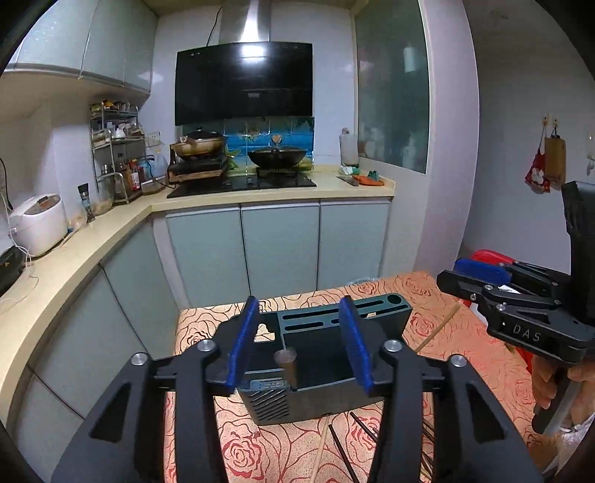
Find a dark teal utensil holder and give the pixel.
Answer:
(334,316)

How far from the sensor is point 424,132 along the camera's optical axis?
30.05 inches

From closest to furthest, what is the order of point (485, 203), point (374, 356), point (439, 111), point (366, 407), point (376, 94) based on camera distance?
point (374, 356), point (366, 407), point (439, 111), point (376, 94), point (485, 203)

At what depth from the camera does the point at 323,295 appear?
0.520 metres

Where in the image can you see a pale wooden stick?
(436, 330)

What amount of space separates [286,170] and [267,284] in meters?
0.654

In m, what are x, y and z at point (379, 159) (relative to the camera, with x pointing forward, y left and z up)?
(1.198, -0.480, 0.505)

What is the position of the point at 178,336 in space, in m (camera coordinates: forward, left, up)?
(0.396, 0.241, -0.182)

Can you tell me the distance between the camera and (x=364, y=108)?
124.6cm

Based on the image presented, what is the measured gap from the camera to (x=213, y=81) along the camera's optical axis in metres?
1.040

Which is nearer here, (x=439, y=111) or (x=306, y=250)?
(x=439, y=111)

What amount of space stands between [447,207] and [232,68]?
138.6 cm

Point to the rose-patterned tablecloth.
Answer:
(260,446)

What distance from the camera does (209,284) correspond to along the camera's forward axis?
1149 mm

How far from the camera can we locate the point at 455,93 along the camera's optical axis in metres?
0.622

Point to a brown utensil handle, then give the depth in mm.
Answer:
(285, 360), 173 mm

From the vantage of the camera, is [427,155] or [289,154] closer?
[427,155]

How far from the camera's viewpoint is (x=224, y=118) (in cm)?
117.1

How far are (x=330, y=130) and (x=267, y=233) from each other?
2.905 feet

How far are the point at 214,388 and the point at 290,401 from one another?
19.7 cm

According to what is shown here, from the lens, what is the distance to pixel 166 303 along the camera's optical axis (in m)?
1.022
